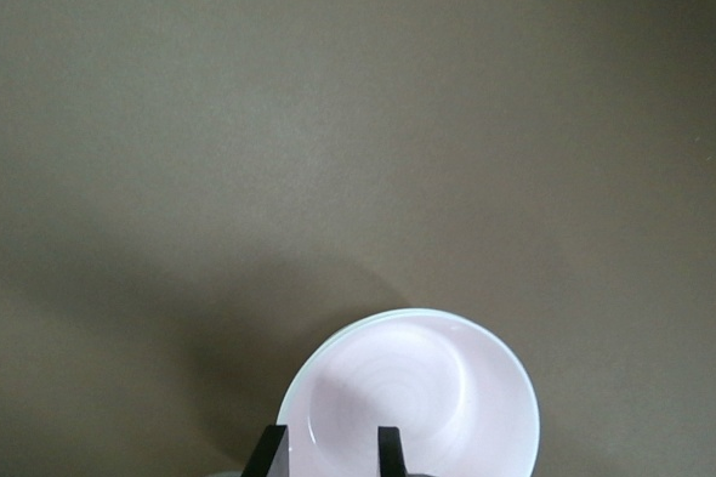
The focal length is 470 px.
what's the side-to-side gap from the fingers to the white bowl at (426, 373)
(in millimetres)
right: 43 millimetres

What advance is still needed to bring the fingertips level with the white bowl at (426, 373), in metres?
0.072 metres

